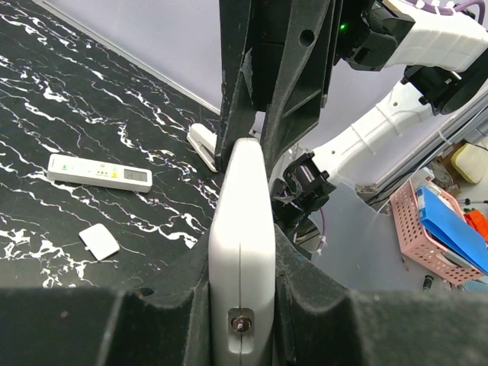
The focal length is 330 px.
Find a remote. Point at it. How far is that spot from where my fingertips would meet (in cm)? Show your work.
Where the fingertips would meet: pixel (245, 225), depth ≈ 14.9 cm
Remote: pixel (71, 169), depth ≈ 48.1 cm
Ahead = object depth - fingertip depth = 48.1 - 14.9 = 33.2 cm
Right of the fingertips ≈ -26.0 cm
Down from the fingertips ≈ -4.2 cm
Straight-line distance = √(ahead² + right² + down²) = √(33.2² + (-26.0)² + (-4.2)²) = 42.4 cm
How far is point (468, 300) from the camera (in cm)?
3.4
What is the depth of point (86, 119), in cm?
58.5
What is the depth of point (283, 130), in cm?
20.0
